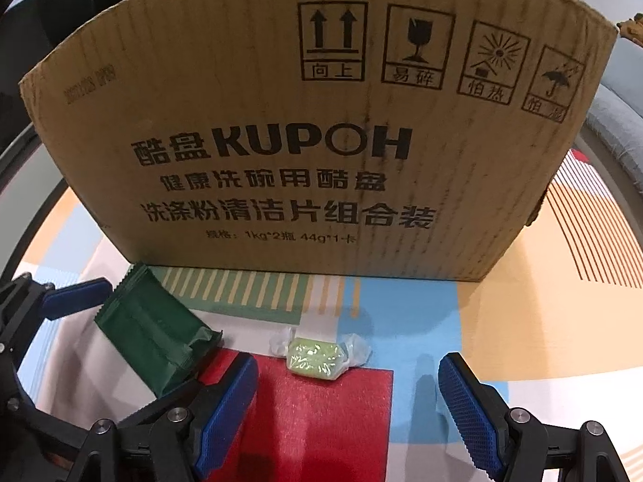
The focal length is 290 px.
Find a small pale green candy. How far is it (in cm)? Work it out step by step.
Pixel: (309, 358)
Endpoints: (287, 355), (345, 363)
Apparent span = √((345 − 287)² + (363 − 355)²) = 59 px
Actual span ≈ 2.7 cm
Depth = focal length × actual span / apparent span = 290 × 2.7 / 59 = 13.3 cm
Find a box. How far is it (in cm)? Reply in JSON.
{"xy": [382, 114], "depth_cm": 7.5}
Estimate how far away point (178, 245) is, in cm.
13.9
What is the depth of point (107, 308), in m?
0.14
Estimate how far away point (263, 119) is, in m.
0.08
